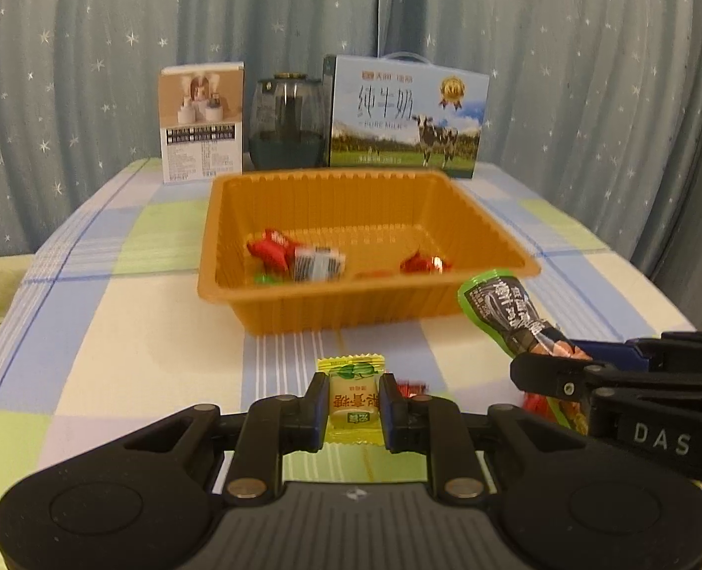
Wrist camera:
Compare the point at (x=228, y=428) with the point at (x=365, y=137): which one is closer to the camera?
the point at (x=228, y=428)

Compare the point at (x=167, y=158) with the point at (x=639, y=240): which one is closer to the camera?
the point at (x=167, y=158)

Compare the point at (x=327, y=234) with the point at (x=623, y=441): which one is closer to the camera?
the point at (x=623, y=441)

Tell me how far into the scene the point at (x=405, y=288) sits, measured from the camera. Measure in mm.
276 mm

Let me check the distance from the point at (x=623, y=441) to the point at (x=327, y=234). Measure in mm.
372 mm

